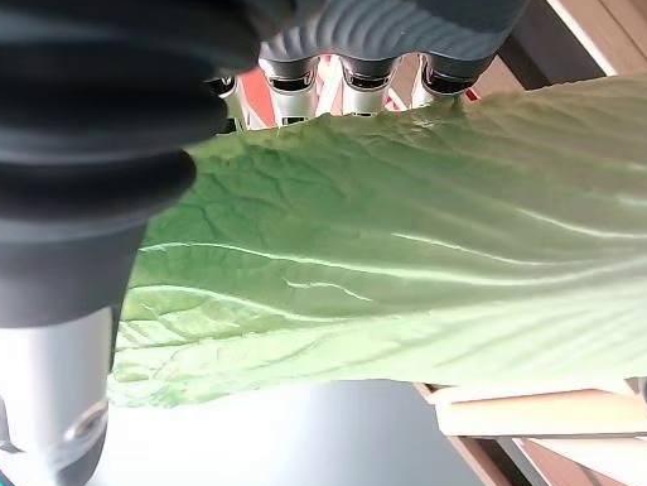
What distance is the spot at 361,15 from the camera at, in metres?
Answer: The depth is 0.081 metres.
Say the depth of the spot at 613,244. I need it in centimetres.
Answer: Maybe 10.1 centimetres.
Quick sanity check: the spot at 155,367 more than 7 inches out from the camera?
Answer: no
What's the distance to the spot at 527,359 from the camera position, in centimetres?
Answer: 11.3 centimetres from the camera.
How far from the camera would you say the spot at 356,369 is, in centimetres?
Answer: That's 11.7 centimetres.
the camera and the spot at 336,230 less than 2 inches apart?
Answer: no
